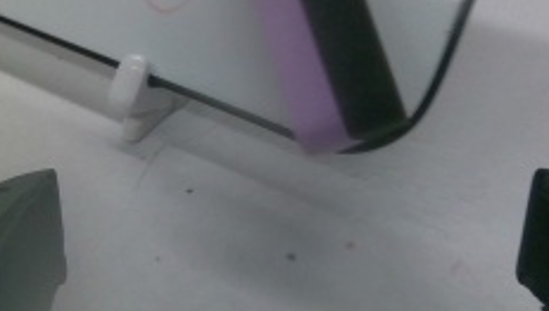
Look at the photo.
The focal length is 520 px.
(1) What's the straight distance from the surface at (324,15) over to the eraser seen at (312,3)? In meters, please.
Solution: 0.004 meters
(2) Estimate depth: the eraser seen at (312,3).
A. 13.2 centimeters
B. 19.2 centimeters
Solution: A. 13.2 centimeters
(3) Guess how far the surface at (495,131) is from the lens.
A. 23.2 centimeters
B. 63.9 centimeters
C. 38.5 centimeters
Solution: A. 23.2 centimeters
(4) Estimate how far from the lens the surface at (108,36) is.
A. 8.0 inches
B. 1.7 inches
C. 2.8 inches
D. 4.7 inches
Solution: A. 8.0 inches
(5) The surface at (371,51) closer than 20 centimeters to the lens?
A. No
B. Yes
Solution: B. Yes
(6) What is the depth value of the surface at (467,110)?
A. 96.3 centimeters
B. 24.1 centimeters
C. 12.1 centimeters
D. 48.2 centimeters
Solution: B. 24.1 centimeters
